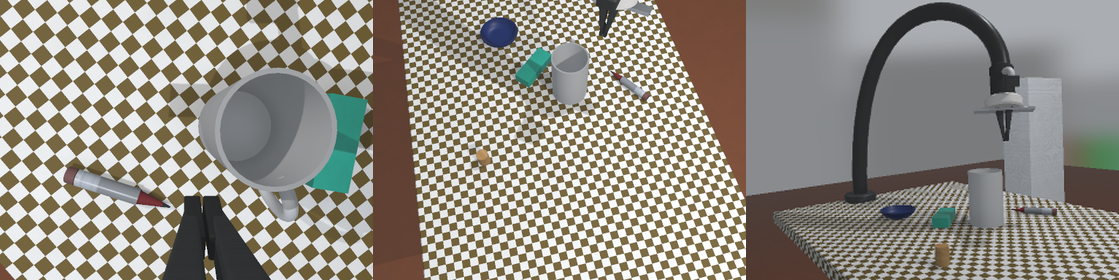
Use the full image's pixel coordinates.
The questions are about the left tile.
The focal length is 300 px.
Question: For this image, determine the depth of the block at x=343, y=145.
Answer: About 26.7 centimetres.

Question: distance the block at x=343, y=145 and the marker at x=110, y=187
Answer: Roughly 21.3 centimetres in a straight line.

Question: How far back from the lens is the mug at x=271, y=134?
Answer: I'd estimate 27.7 centimetres.

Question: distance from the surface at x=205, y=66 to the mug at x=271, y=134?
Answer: 8.8 centimetres or so.

